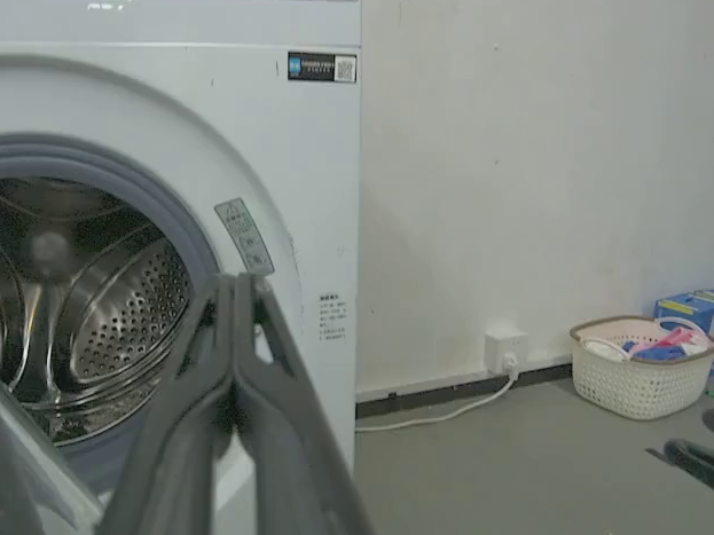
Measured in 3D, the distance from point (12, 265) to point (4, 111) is 41.3 cm.
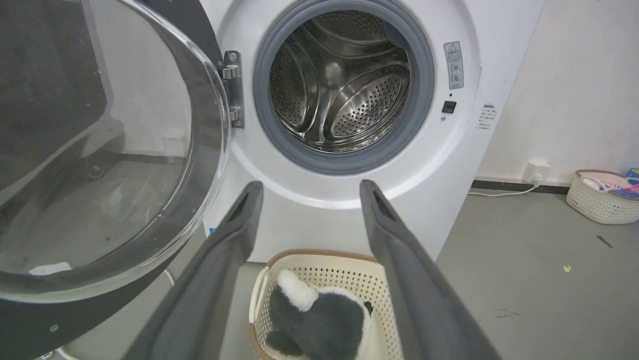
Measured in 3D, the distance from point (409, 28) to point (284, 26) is 20.7 cm.
